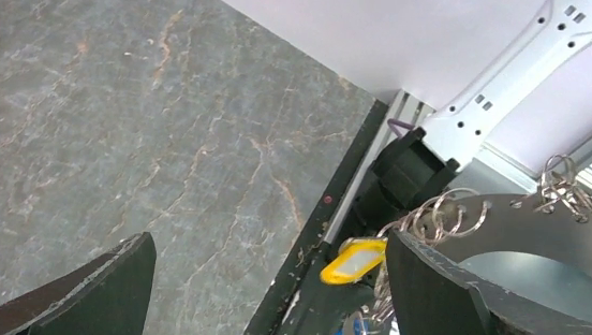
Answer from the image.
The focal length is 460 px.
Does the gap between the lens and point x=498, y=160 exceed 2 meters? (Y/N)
N.
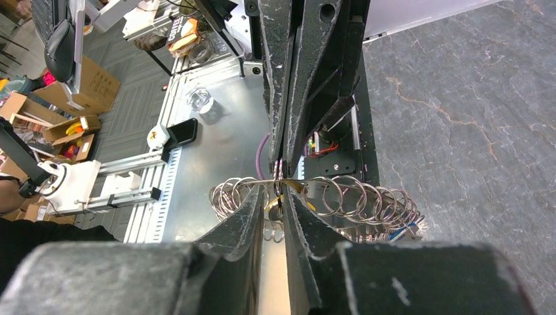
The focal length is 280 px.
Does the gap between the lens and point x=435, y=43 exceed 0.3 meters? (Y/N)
Y.
